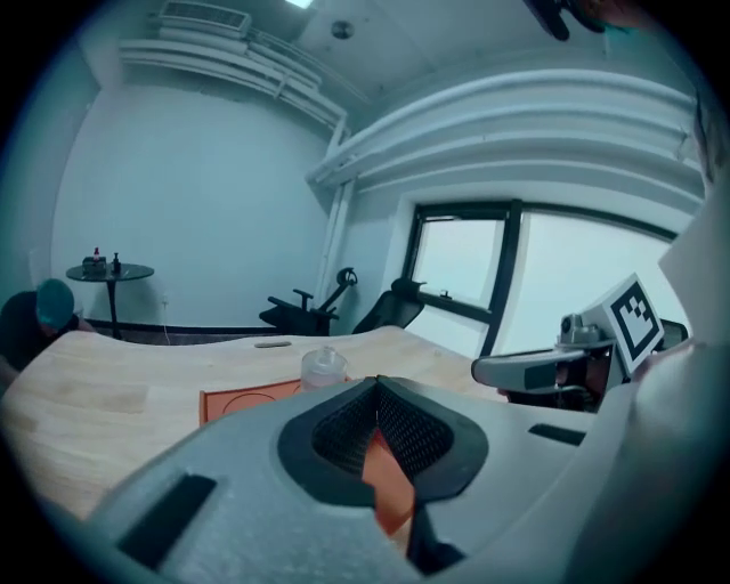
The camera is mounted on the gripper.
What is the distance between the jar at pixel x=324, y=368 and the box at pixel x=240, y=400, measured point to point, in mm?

137

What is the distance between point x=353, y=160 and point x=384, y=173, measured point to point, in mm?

340

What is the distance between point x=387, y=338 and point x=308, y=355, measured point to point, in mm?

584

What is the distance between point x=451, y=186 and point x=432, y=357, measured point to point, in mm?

1228

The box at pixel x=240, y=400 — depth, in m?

0.186

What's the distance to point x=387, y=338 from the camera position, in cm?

78.5

